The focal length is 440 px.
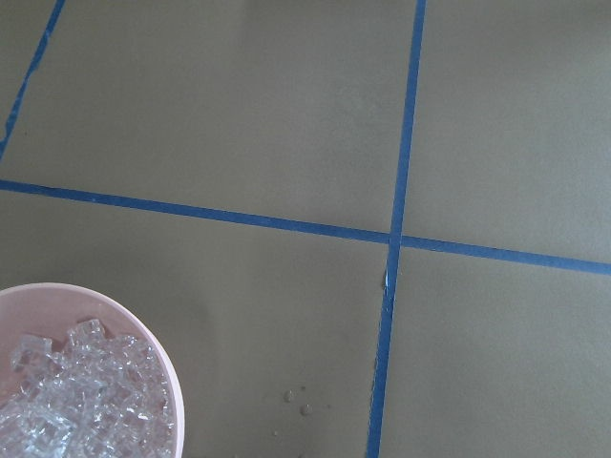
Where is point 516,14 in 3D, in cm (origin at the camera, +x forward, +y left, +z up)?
(47.3, -22.5, 22.9)

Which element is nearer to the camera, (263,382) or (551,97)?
(263,382)

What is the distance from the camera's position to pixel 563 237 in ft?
1.313

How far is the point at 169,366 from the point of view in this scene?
298 millimetres

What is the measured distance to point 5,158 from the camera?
1.454 feet

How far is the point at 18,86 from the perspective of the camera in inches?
18.44

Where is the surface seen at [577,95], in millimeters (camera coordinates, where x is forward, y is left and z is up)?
(442, -271, 132)

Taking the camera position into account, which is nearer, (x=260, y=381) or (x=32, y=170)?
(x=260, y=381)

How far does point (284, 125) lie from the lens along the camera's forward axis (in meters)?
0.443

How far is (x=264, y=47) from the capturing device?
472mm

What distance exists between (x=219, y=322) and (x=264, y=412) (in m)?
0.085

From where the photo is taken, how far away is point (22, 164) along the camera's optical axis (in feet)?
1.446

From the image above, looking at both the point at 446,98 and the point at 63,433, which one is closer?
the point at 63,433

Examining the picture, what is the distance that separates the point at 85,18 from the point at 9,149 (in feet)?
0.558

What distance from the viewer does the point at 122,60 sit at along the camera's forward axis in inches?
18.63

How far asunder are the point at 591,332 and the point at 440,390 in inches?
5.51

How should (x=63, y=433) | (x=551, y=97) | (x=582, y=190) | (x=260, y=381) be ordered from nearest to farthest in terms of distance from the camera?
(x=63, y=433) < (x=260, y=381) < (x=582, y=190) < (x=551, y=97)

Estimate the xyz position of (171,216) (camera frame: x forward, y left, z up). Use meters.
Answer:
(0.419, 0.128, 0.011)

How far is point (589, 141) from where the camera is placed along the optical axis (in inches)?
16.80

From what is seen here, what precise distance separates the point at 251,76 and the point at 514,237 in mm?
303

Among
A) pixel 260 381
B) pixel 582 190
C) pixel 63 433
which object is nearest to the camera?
pixel 63 433

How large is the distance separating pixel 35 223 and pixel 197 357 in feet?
0.675

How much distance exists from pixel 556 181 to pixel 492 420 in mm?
225
